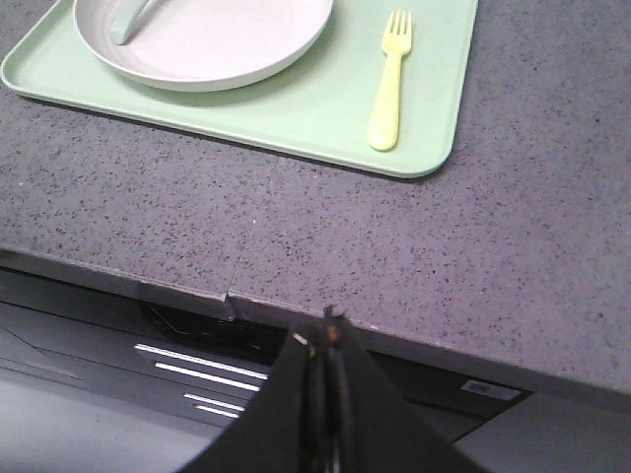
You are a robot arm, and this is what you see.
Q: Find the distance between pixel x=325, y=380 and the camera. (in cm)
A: 9.5
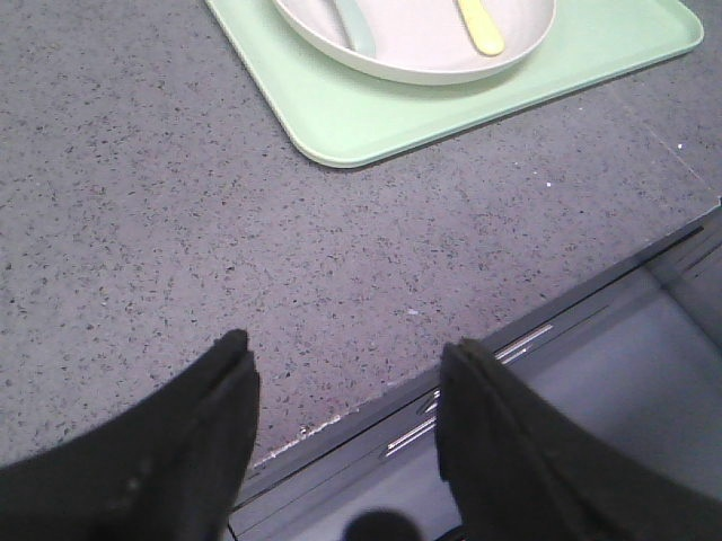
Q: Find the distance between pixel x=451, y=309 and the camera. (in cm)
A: 30.8
